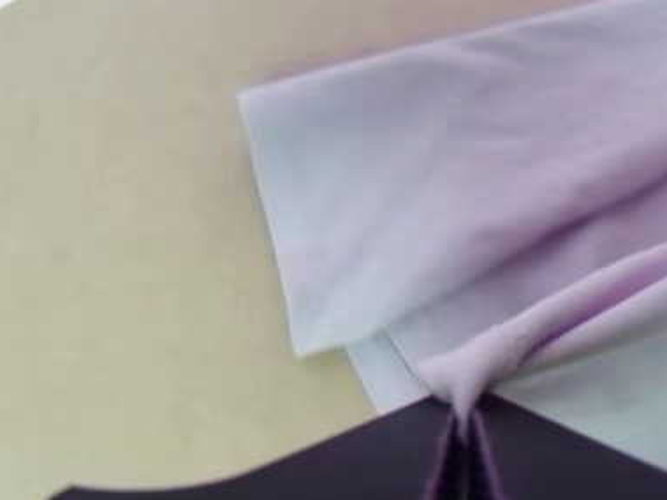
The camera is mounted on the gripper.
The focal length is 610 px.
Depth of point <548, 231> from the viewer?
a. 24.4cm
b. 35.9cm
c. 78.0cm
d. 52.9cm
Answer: a.
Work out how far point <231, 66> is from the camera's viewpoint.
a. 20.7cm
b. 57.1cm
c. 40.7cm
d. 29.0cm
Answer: d.
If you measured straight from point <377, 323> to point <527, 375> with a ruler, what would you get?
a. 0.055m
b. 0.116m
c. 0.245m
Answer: b.
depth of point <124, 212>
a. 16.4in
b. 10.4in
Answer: b.
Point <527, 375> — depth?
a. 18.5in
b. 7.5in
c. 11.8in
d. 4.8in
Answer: d.
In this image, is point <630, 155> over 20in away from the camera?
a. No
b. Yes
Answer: a.
